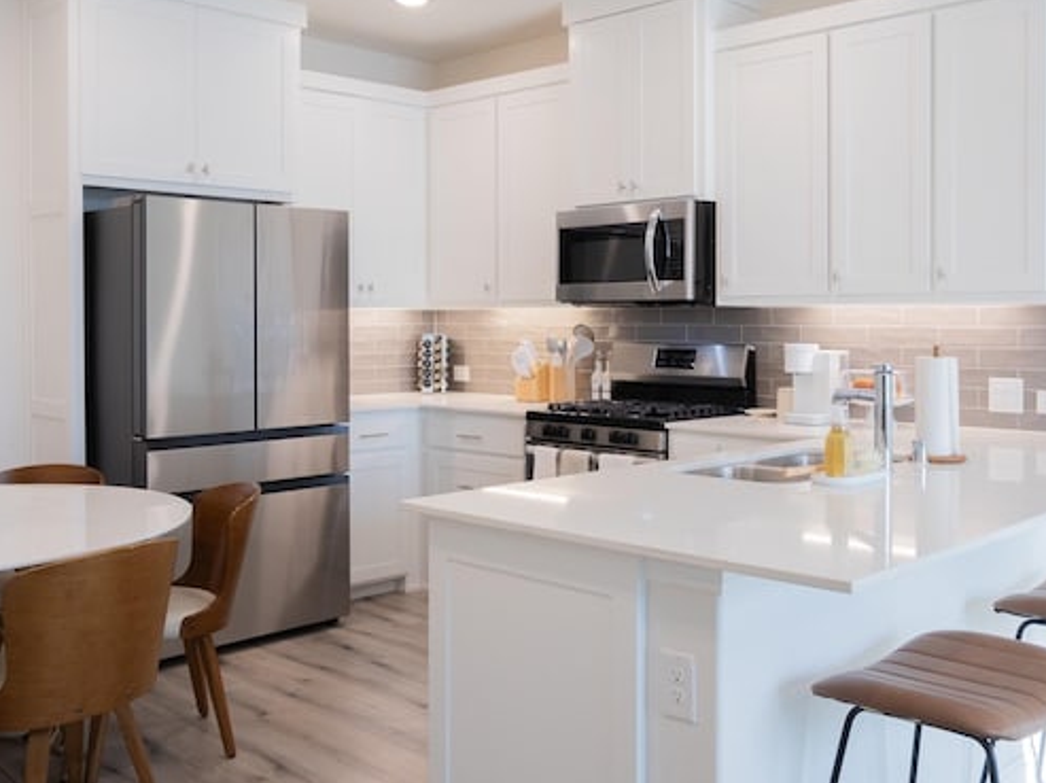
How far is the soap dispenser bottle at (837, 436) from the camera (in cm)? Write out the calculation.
Edges: (838, 403), (834, 478)
Real span: about 17.9 cm
Span in pixels = sqrt((838 - 834)^2 + (478 - 403)^2) = 75 px
Focal length: about 1100 px
Depth = focal length * real span / span in pixels = 1100 * 17.9 / 75 = 262.5 cm
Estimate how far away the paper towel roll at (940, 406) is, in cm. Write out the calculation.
Edges: (935, 354), (938, 458)
Real span: about 29.2 cm
Span in pixels = sqrt((938 - 935)^2 + (458 - 354)^2) = 104 px
Depth = focal length * real span / span in pixels = 1100 * 29.2 / 104 = 308.8 cm
